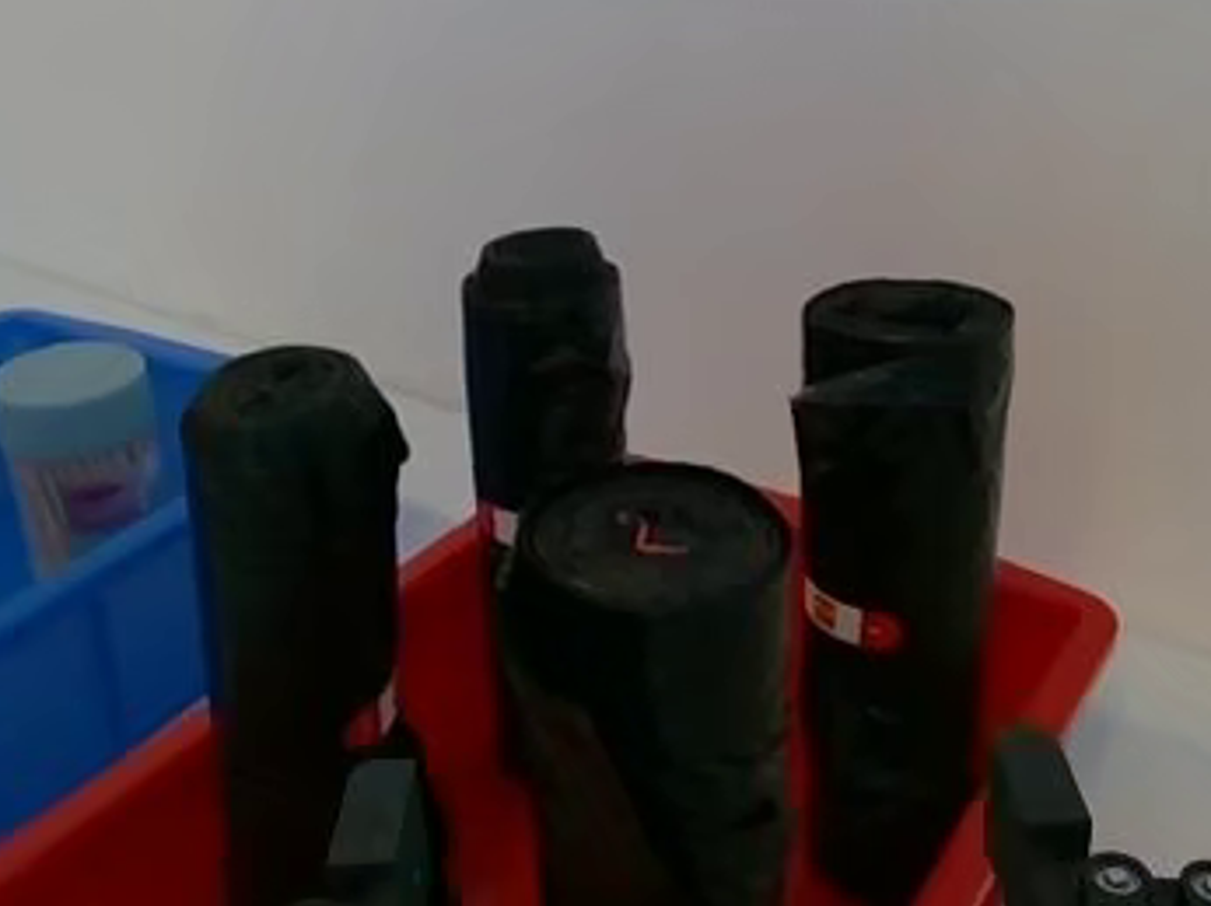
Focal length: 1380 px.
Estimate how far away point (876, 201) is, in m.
0.470
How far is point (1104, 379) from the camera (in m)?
0.449
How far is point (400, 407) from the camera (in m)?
0.622
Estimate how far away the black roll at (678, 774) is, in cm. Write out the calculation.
Physical span ≈ 4.1 cm
Endpoints: (530, 774), (782, 774)
Span in the image = 782 − 530 = 252 px
Depth = focal length × physical span / span in the image = 1380 × 4.1 / 252 = 22.5 cm
